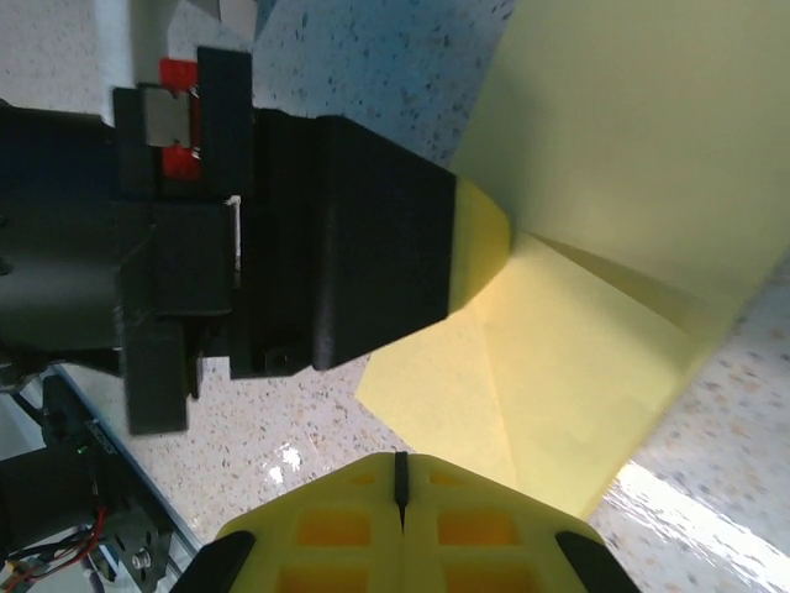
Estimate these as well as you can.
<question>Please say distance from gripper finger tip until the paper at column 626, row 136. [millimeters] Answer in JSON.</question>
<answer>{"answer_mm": 107}</answer>
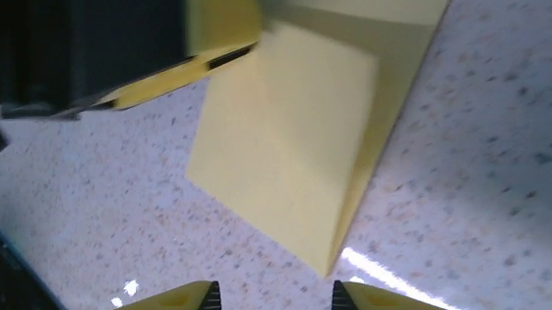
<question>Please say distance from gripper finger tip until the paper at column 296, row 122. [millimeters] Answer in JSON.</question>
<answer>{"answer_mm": 89}</answer>
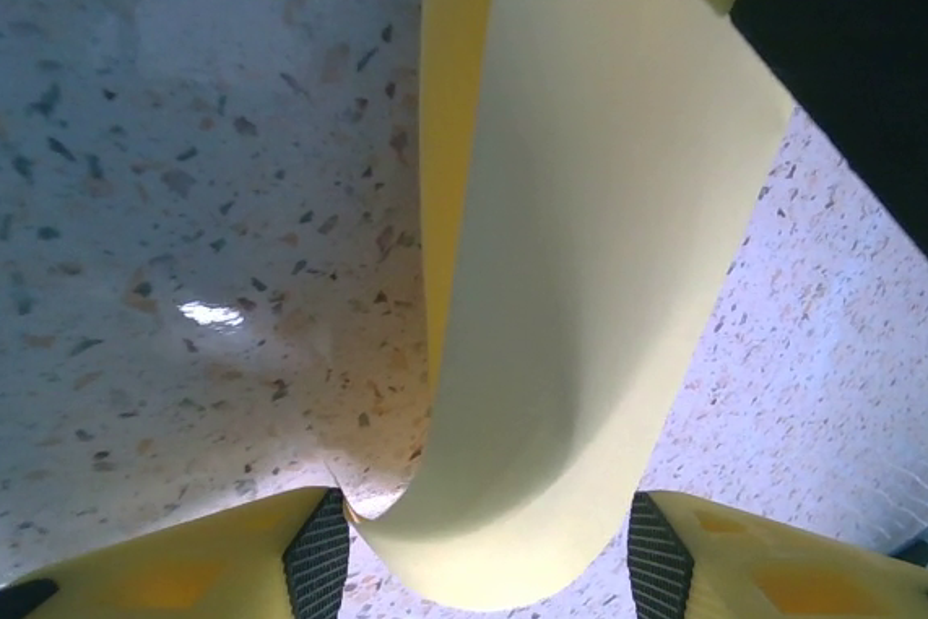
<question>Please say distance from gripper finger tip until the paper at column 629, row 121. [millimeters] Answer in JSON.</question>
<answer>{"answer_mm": 61}</answer>
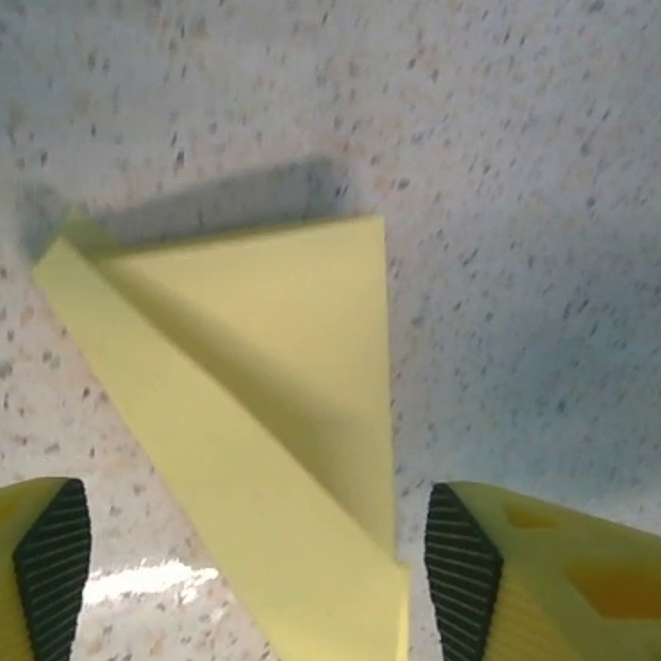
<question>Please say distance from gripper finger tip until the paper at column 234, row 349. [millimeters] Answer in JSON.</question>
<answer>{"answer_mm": 69}</answer>
